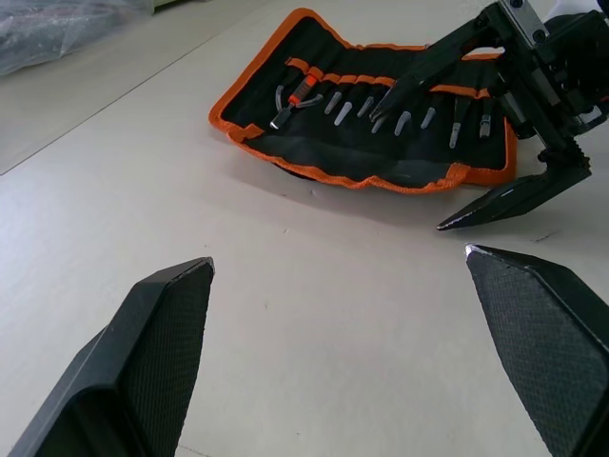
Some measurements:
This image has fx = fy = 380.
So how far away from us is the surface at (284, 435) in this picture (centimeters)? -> The camera is 12.6 centimeters from the surface at (284, 435).
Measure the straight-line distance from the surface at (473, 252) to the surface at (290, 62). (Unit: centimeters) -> Approximately 23.0 centimeters.
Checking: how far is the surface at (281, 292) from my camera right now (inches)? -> Maybe 6.5 inches.
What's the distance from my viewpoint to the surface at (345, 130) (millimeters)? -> 237 millimeters, roughly.
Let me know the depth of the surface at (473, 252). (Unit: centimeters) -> About 9.8 centimeters.
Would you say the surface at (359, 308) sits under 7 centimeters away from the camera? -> no
